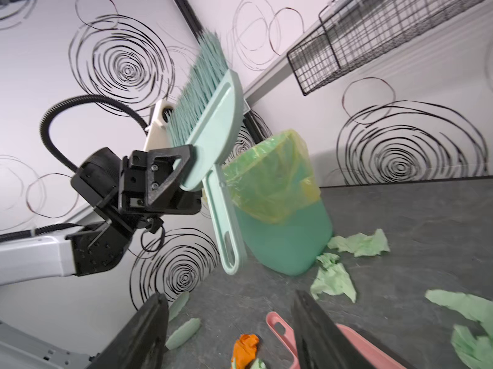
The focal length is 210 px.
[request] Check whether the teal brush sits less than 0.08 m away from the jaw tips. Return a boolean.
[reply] False
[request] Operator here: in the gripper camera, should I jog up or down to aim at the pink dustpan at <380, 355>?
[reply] Down.
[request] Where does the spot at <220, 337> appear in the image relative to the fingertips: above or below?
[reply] Below.
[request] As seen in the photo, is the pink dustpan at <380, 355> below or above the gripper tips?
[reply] Below.
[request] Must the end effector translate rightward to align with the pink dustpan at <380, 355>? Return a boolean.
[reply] True
